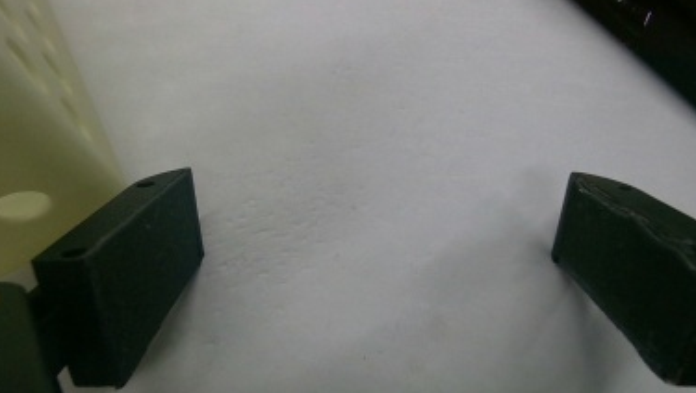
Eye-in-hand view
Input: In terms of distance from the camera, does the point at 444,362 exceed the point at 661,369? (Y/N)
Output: Y
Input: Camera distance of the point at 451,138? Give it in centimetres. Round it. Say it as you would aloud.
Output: Eleven centimetres
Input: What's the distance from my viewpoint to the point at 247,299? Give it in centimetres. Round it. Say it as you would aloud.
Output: Nine centimetres
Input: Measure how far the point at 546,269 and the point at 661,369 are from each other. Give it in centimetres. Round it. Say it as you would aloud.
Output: Four centimetres
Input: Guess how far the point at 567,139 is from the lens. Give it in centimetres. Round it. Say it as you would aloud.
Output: Eleven centimetres
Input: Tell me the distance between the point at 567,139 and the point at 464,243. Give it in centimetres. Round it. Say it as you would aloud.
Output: Five centimetres
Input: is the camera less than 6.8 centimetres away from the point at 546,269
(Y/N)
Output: N
